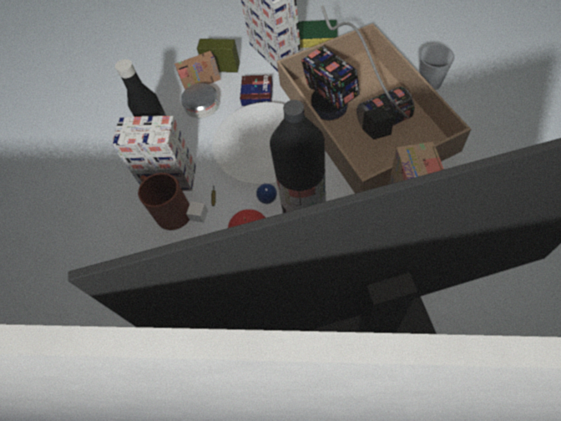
More than 1700 mm between the camera and the box located at [255, 89]?
no
Which is nearer to the camera, would you say: the sponge located at [315, 32] or point [540, 206]?
point [540, 206]
in the picture how much farther away the cup located at [435, 59] is than the bottle located at [298, 159]
347 mm
